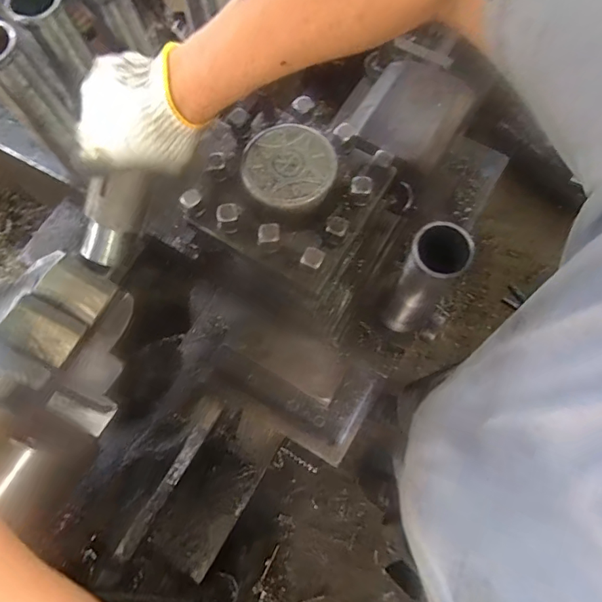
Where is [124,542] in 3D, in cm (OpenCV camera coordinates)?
(-20.2, 27.7, 52.5)

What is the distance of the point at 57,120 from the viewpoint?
49.0 centimetres

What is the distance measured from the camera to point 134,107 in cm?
36.5

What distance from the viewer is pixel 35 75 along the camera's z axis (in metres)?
0.444

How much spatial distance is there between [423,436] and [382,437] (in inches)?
38.49

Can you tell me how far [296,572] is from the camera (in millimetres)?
1274

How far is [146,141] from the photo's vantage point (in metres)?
0.374

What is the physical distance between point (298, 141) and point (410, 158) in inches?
7.60

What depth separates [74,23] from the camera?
447 mm

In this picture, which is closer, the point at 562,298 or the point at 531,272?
the point at 562,298

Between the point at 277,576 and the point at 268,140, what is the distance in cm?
124.8

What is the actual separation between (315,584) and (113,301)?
1.149 metres

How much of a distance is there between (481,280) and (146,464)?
1267 millimetres

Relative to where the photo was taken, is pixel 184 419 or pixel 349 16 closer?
pixel 349 16

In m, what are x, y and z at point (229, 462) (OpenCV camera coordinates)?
(-0.098, 0.221, 0.626)

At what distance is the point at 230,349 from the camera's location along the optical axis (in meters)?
0.580

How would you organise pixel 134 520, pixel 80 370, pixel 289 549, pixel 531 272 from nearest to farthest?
pixel 80 370 → pixel 134 520 → pixel 289 549 → pixel 531 272

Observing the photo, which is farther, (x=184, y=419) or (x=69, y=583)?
(x=184, y=419)

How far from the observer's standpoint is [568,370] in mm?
250

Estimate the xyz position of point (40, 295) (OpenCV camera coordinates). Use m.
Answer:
(-0.235, -0.005, 0.414)

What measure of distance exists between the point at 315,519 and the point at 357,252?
3.441ft

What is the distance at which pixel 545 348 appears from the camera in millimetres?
272

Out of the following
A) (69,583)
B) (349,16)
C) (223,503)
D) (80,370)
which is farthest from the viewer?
(223,503)
